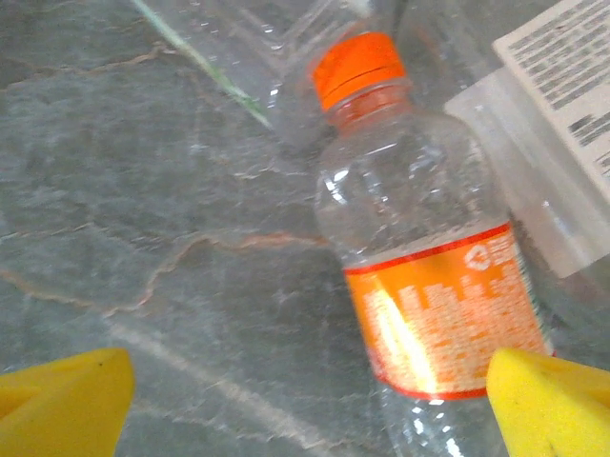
To be in line with the white-labelled bottle at <561, 143>, the fingertips should slide 7 centimeters to the right.
According to the wrist camera, the white-labelled bottle at <561, 143> sits relative to the claw's center line at 5 centimeters up.
For the fingertips to be even with the white-labelled bottle at <561, 143>, the arm must advance 4 centimeters.
